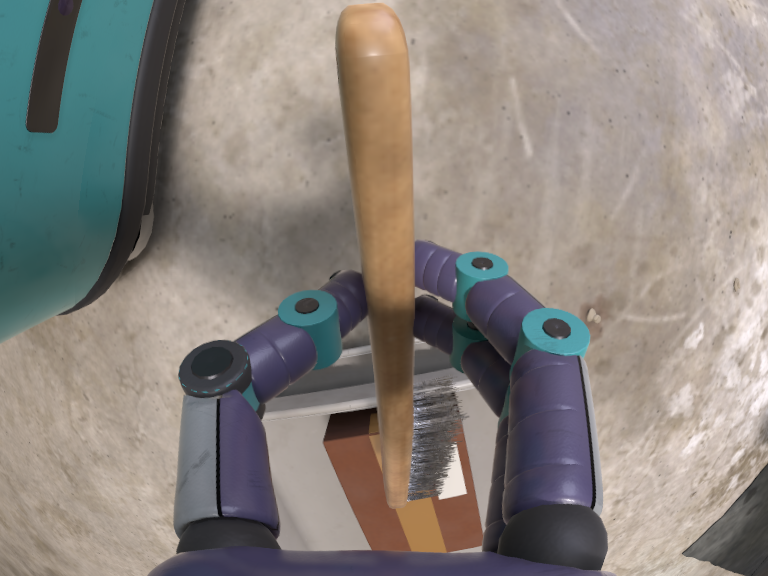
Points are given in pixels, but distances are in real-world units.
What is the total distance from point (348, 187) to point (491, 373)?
24.1 centimetres

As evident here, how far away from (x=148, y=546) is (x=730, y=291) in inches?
34.24

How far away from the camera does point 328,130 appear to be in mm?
293

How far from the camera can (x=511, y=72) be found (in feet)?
0.901

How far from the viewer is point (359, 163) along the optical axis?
7.6 centimetres

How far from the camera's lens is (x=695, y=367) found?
0.339 meters

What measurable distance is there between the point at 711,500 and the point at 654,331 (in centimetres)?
38.4

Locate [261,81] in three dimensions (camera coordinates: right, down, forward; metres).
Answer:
(-0.101, -0.170, 0.283)

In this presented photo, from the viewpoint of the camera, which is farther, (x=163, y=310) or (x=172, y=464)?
(x=172, y=464)

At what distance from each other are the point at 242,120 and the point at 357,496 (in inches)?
13.09

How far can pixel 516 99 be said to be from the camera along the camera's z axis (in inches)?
11.05

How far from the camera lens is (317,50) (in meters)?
0.275

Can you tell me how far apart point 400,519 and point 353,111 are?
34.4 centimetres

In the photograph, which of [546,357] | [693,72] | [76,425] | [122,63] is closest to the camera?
[546,357]

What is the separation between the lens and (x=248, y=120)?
0.292 metres

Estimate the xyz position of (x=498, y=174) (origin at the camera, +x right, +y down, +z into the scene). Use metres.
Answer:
(0.092, -0.091, 0.298)

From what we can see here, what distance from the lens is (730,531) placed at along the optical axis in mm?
425

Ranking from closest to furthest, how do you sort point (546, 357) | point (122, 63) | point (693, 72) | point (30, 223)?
point (546, 357), point (30, 223), point (122, 63), point (693, 72)

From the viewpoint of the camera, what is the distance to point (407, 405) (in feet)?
0.469

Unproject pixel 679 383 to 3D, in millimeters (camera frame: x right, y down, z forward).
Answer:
(330, 107, 344)

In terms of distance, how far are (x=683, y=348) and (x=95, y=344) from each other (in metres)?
0.643

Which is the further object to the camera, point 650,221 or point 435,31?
point 650,221

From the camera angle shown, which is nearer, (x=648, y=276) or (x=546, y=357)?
(x=546, y=357)
